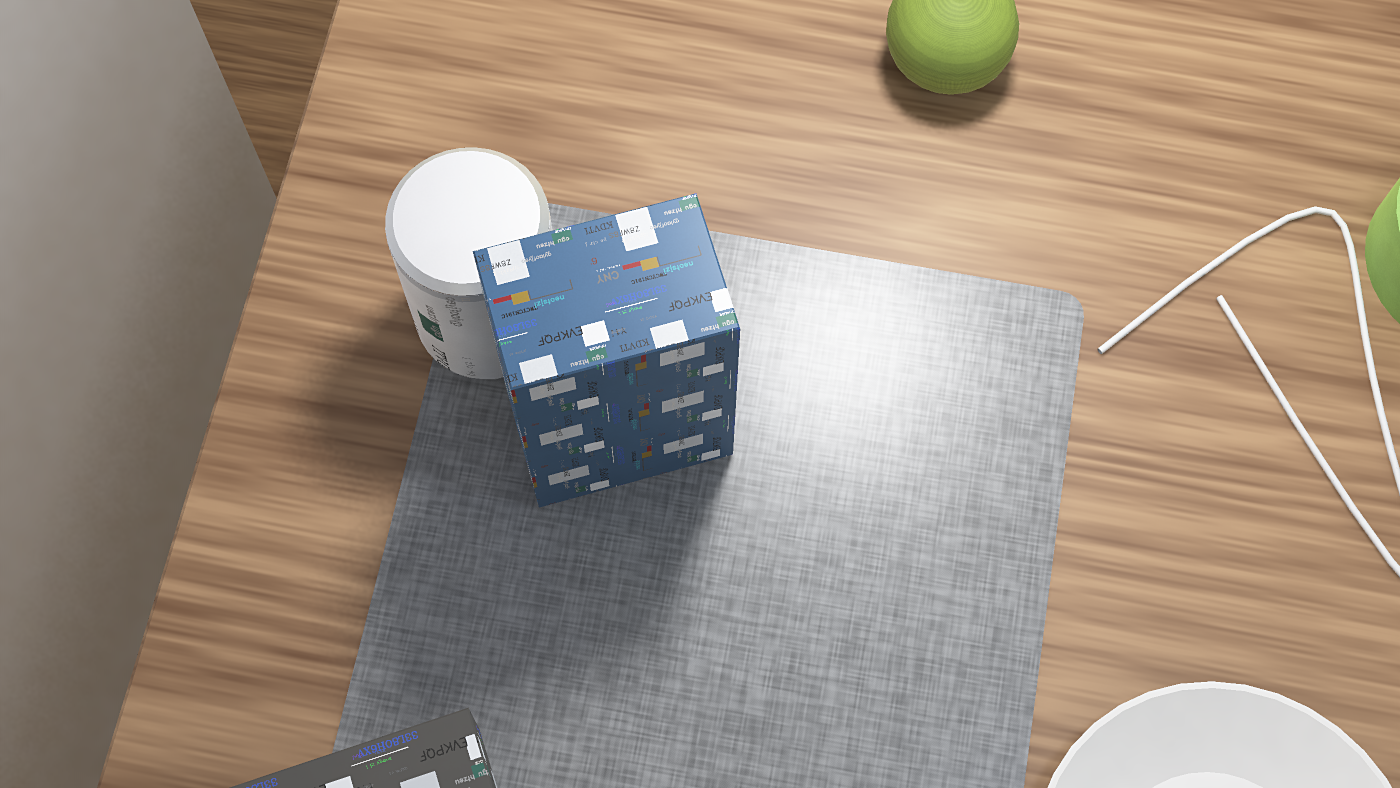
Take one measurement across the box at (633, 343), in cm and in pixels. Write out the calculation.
Real size ≈ 9.9 cm
Edge pixels: (504, 379), (735, 316)
Size in pixels = sqrt((735 - 504)^2 + (379 - 316)^2) = 239 px
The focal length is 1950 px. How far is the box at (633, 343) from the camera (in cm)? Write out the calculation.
Distance = focal length * real size / size in pixels = 1950 * 9.9 / 239 = 80.8 cm
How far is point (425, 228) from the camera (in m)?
0.874
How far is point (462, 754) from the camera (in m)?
0.851
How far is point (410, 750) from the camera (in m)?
0.851
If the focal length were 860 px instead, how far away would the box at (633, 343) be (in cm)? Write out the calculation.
Distance = focal length * real size / size in pixels = 860 * 9.9 / 239 = 35.6 cm
